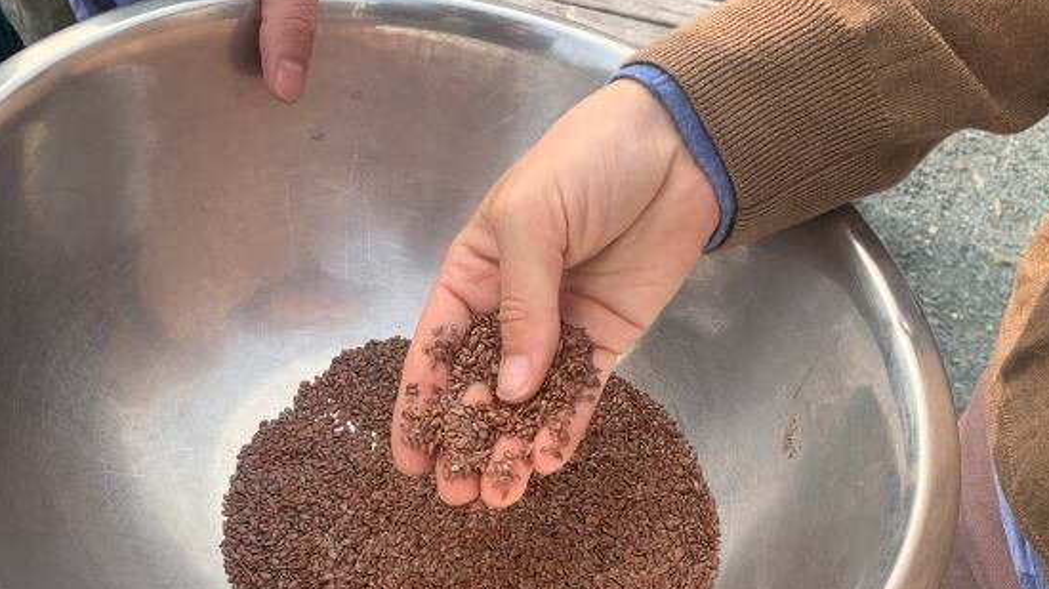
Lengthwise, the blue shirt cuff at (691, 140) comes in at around 7 centimetres.
